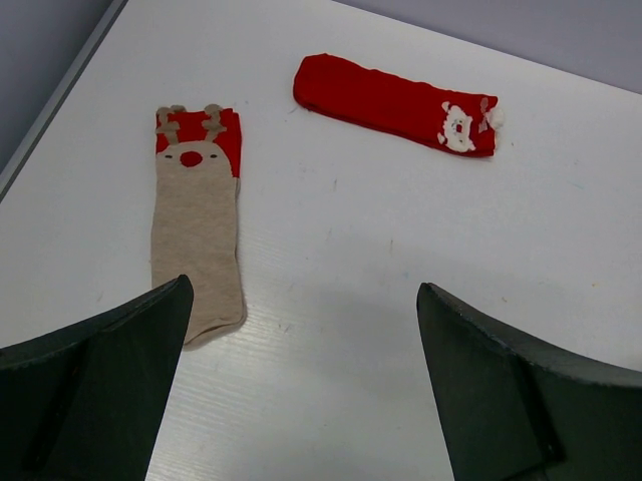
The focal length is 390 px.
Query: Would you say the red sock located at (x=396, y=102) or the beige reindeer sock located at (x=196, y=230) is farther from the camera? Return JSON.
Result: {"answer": "red sock"}
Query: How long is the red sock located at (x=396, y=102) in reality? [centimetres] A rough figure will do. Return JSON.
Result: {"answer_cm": 24}
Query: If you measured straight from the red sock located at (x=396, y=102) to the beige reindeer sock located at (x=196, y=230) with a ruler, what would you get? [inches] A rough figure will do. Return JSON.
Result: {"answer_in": 11}
